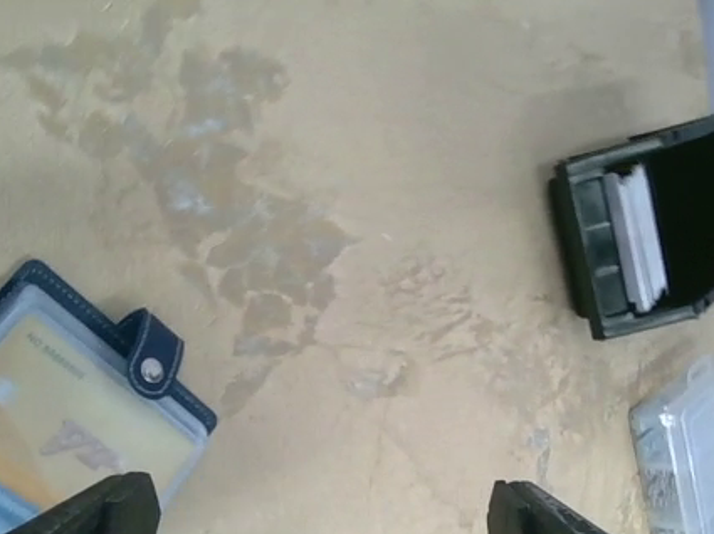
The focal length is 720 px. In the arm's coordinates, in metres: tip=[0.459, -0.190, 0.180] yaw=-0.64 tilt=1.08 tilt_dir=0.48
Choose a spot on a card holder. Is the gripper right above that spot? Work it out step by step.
Card holder: at (47, 405)
Where the gripper would land: (64, 460)
Error right in the picture: about -0.007 m
Error up in the picture: about 0.020 m
Picture right, in the arm's axes = (cos(yaw), sin(yaw)) = (cos(-0.64), sin(-0.64)) = (0.802, -0.597)
Picture up, in the arm's axes = (-sin(yaw), cos(yaw)) = (0.597, 0.802)
Move = error right * picture right + error up * picture up = -0.007 * (0.802, -0.597) + 0.020 * (0.597, 0.802) = (0.006, 0.020) m
Goal = tip + move = (0.459, -0.190) + (0.006, 0.020) = (0.465, -0.170) m
Length of the move = sqrt(0.006^2 + 0.020^2) = 0.021 m
Lined up (within 0.02 m)? 0.021 >= 0.02, so no
